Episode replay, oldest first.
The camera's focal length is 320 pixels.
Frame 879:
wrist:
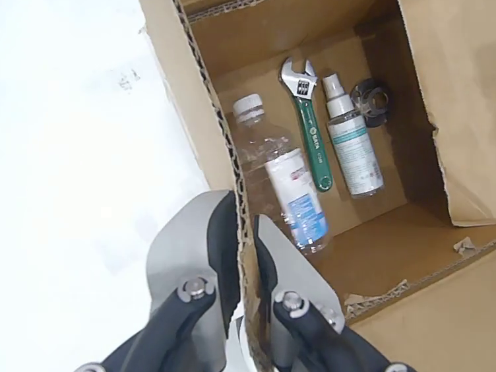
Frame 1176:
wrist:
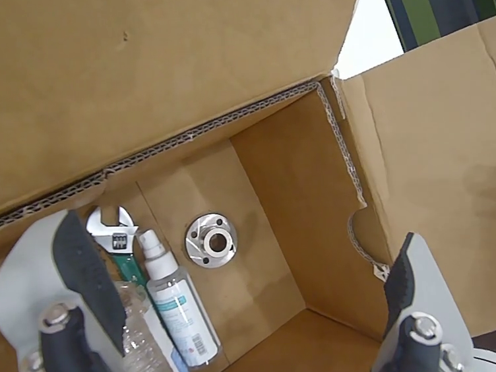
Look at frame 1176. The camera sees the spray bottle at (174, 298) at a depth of 28.2 cm.
